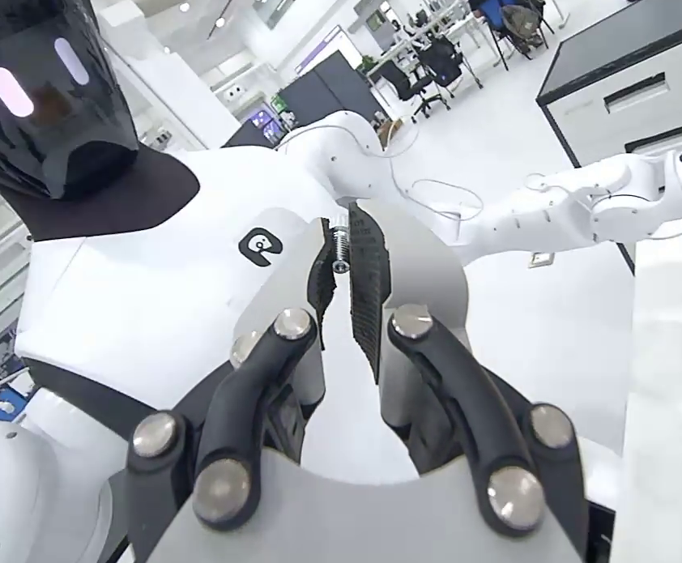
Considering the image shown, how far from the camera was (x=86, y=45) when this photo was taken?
0.961 feet

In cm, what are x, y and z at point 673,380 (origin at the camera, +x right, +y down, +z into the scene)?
(42.7, 13.3, 47.2)

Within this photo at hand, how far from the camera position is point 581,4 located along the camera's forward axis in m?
3.319

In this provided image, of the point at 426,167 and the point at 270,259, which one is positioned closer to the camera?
the point at 270,259

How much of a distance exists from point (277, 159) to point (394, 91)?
442.7 centimetres

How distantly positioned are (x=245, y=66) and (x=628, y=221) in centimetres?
660.8

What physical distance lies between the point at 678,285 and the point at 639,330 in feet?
0.316

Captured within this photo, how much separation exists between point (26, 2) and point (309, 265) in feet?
1.049

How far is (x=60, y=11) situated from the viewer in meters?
0.271

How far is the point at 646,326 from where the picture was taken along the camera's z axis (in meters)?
0.542

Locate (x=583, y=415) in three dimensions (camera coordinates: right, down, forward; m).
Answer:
(0.745, 0.424, 1.192)

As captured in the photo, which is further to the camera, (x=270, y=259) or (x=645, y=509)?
(x=645, y=509)

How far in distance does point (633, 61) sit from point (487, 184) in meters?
2.059

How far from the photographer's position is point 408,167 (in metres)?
4.038

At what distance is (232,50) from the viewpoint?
581.5cm

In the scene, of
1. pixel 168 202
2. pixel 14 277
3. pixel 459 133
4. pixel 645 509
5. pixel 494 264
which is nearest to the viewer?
pixel 168 202

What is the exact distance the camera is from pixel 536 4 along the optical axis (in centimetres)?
292.8

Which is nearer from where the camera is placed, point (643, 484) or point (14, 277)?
point (643, 484)

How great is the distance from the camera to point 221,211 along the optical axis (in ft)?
1.107

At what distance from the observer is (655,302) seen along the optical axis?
1.820 ft

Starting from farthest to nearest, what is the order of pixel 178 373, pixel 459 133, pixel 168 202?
pixel 459 133 → pixel 168 202 → pixel 178 373

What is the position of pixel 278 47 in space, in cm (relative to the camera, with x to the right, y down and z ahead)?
(-108.5, -369.6, 581.3)

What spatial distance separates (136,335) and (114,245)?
7.8cm
